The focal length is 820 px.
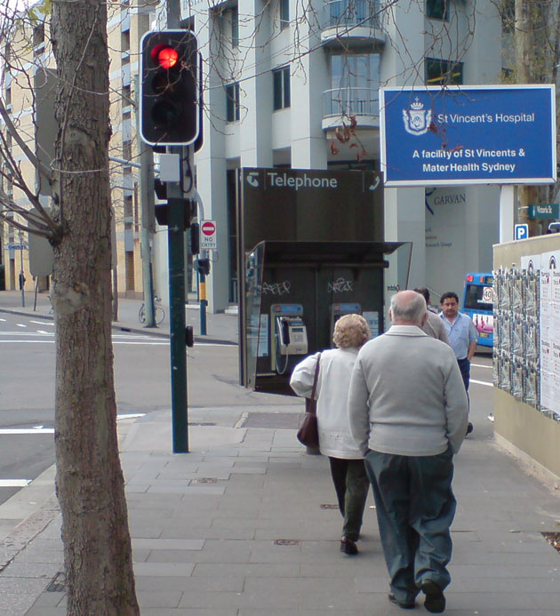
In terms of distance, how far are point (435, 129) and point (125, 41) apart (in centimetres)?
3234

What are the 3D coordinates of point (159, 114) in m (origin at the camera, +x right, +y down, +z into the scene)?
(-1.15, -1.85, 7.83)

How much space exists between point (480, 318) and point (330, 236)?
12.6m

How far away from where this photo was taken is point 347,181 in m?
10.3

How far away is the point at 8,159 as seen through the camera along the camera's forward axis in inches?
134

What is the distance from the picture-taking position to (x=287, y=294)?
33.9 ft

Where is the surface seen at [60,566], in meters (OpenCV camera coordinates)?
(-1.41, 1.67, 5.29)

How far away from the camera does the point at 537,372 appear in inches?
308

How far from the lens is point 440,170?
1109cm

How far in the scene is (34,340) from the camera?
2458cm

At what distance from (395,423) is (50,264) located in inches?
83.0

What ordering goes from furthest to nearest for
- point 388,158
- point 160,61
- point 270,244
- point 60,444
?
1. point 388,158
2. point 270,244
3. point 160,61
4. point 60,444

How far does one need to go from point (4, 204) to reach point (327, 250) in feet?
22.4

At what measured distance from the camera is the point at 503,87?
11.0 m

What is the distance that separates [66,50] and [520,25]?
1020 cm

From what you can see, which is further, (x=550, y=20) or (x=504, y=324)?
(x=550, y=20)

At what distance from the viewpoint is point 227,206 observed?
36000 mm

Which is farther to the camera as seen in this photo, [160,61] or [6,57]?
[160,61]

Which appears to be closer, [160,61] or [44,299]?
[160,61]

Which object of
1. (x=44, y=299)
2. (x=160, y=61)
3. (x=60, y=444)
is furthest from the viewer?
(x=44, y=299)

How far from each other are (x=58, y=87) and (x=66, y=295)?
3.05ft

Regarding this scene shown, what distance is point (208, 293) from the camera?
120ft

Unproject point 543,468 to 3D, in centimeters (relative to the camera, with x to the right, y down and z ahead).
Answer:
(252, 154, 784)
